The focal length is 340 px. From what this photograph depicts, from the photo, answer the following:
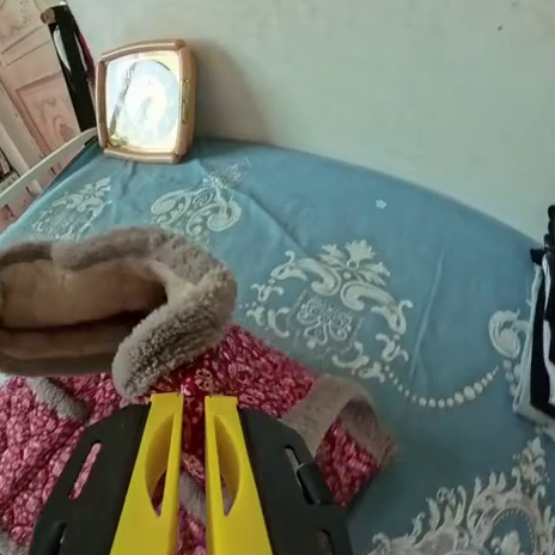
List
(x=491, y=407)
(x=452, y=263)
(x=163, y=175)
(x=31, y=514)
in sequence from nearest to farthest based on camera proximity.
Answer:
1. (x=31, y=514)
2. (x=491, y=407)
3. (x=452, y=263)
4. (x=163, y=175)

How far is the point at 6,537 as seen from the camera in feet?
0.867

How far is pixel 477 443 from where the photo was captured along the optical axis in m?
0.449

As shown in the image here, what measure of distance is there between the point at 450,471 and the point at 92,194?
1.188 m

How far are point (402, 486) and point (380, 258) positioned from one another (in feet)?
1.476

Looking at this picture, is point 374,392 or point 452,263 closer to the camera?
point 374,392

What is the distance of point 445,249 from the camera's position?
2.447 feet

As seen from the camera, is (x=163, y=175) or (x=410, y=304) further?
(x=163, y=175)

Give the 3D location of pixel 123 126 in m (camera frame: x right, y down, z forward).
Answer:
(-0.512, -0.595, 1.151)

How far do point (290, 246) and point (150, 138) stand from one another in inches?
28.27

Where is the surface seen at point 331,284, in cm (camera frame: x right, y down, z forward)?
(10.6, 1.0, 67.7)

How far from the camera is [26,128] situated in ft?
5.928

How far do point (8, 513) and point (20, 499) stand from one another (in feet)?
0.105

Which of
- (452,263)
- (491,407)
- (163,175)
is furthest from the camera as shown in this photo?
(163,175)

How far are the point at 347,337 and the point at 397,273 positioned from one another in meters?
0.199

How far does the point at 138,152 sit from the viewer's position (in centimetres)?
113.6

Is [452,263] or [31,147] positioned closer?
[452,263]

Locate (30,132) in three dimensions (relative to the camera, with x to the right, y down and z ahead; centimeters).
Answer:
(-148.2, -111.1, 182.1)

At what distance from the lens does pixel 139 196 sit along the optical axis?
96.5 cm

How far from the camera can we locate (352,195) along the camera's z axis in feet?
2.890

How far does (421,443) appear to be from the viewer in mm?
452

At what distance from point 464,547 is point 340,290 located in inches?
19.04

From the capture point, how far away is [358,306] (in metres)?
0.638
